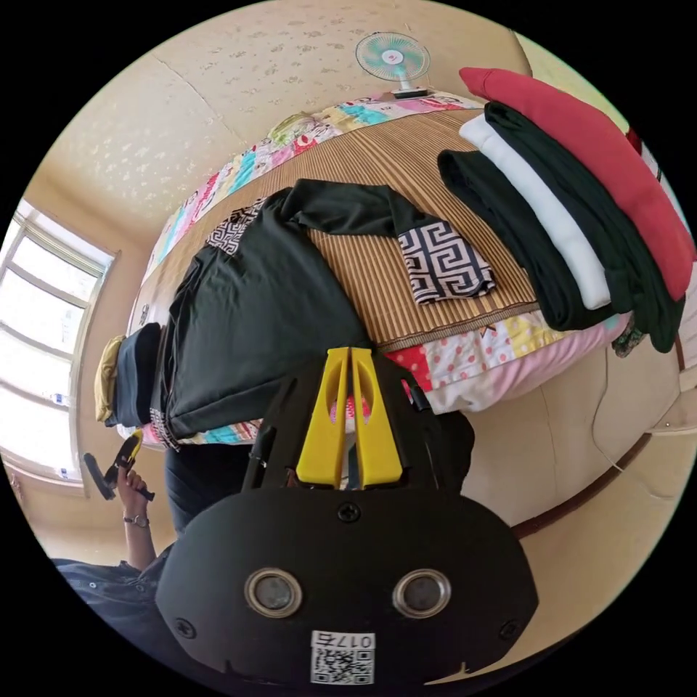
Operator: Can you tell if the spot at x=393, y=259 is more than 56 cm away from the camera?
Robot: No.
Operator: The spot at x=303, y=212 is how far from the spot at x=322, y=258? (in cm) A rough figure will do.
Robot: 14 cm.
Operator: How do the spot at x=290, y=326 and the spot at x=198, y=475 compare, which is closer to the camera?
Robot: The spot at x=290, y=326.
Operator: Quick one: depth of the spot at x=303, y=212? (in cm) A rough figure will do.
Robot: 34 cm.
Operator: In this picture, how far from the camera is the spot at x=352, y=273? (in cm) A rough figure will do.
Robot: 28 cm.
Operator: Is the spot at x=395, y=232 out past 10 cm from the camera?
Robot: Yes.
Operator: Give the depth of the spot at x=322, y=258 relative to the camera. (in cm) A rough figure will do.
Robot: 30 cm.
Operator: Could you tell me how far apart the spot at x=393, y=259 and the spot at x=290, y=326 really are? (in cm) A rough figure will do.
Robot: 18 cm.
